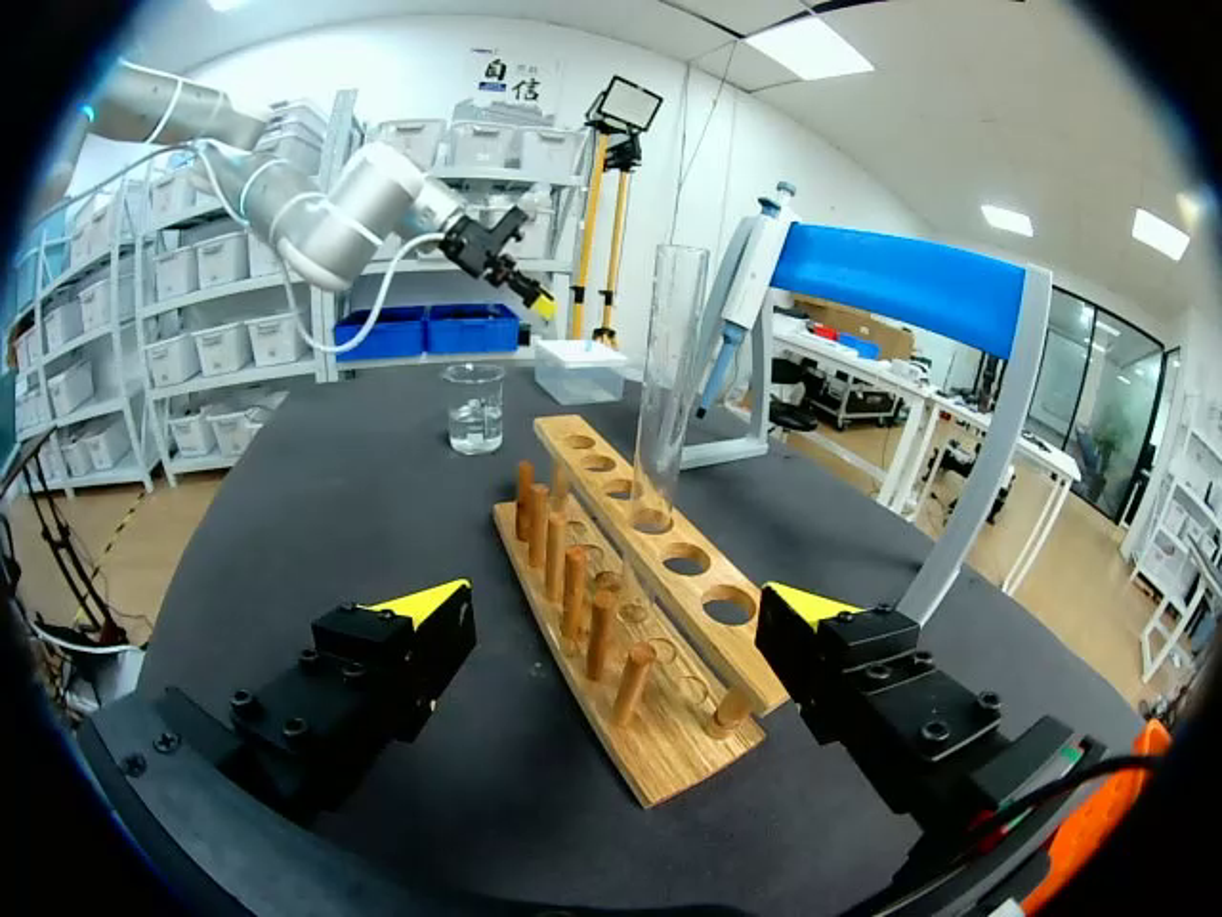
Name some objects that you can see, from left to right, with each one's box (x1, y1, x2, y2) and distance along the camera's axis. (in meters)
- blue plastic bin: [334, 306, 426, 363]; 1.464 m
- white storage bin: [374, 118, 447, 170]; 1.164 m
- blue plastic bin: [426, 304, 519, 353]; 1.555 m
- glass beaker: [441, 363, 504, 455]; 0.380 m
- white storage bin: [451, 122, 516, 168]; 1.300 m
- wooden test tube rack: [495, 495, 764, 808]; 0.169 m
- white storage bin: [519, 128, 582, 178]; 1.438 m
- white storage bin: [535, 340, 628, 405]; 0.547 m
- cardboard box: [792, 294, 915, 359]; 2.696 m

